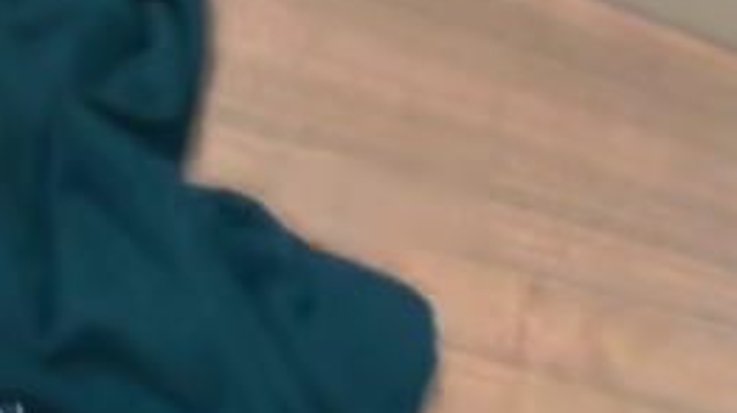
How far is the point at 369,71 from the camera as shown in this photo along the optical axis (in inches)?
19.11

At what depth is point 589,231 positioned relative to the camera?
0.447 metres

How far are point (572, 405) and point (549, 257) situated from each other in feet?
0.263

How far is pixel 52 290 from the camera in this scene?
325 millimetres

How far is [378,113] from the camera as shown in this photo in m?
0.464

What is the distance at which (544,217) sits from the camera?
445mm

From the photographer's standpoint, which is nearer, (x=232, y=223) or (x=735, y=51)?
(x=232, y=223)

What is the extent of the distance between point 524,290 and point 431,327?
6.3 cm

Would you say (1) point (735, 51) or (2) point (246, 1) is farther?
(1) point (735, 51)

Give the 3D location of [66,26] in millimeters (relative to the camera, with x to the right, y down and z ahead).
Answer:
(-132, -80, 418)

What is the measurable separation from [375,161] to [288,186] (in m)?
0.048

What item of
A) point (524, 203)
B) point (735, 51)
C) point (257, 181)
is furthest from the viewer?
point (735, 51)

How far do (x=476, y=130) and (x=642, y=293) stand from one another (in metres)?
0.121

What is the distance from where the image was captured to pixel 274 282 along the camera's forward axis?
0.342 meters

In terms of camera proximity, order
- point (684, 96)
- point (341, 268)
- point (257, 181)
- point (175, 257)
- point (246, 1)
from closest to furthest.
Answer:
point (175, 257) < point (341, 268) < point (257, 181) < point (246, 1) < point (684, 96)

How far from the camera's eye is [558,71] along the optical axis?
0.540 m

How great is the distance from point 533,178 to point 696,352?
0.117 m

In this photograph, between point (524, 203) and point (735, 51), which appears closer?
point (524, 203)

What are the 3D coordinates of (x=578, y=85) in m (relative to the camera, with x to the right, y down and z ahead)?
(0.127, -0.073, 0.537)

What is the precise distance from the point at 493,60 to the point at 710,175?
5.63 inches

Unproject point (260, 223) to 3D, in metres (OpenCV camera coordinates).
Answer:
(-0.040, 0.006, 0.358)

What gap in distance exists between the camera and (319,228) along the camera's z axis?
0.400 m

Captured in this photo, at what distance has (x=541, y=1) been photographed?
595mm
